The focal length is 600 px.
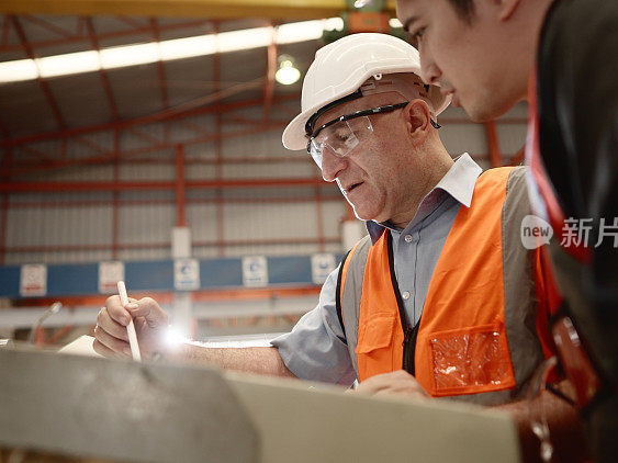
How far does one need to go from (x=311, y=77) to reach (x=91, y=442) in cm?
178

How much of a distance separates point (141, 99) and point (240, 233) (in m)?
3.54

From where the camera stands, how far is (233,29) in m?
11.4

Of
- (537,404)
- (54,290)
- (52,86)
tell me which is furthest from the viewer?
(52,86)

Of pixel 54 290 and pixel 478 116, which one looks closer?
pixel 478 116

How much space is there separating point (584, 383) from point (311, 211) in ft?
41.4

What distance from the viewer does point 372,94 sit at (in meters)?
2.02

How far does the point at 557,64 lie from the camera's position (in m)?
0.64

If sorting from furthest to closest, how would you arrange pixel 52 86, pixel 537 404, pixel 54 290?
pixel 52 86
pixel 54 290
pixel 537 404

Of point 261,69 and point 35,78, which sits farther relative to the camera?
point 261,69

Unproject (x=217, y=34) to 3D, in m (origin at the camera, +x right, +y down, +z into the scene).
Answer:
(-1.68, -3.64, 11.13)

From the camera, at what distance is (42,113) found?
40.8ft

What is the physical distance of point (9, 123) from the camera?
1256 cm

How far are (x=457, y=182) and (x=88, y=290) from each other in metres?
8.71

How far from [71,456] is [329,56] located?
1805 millimetres

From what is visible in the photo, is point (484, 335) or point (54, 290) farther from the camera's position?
point (54, 290)

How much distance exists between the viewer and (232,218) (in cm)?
1307

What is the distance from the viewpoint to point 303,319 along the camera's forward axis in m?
2.09

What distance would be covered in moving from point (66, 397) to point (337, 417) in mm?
254

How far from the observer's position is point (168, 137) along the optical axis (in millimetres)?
13628

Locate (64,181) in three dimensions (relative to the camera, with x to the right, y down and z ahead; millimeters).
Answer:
(-5281, -1078, 13114)

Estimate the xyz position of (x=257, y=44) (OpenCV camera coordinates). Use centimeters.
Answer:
(-99, -361, 1160)

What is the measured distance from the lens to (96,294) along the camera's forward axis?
955 centimetres
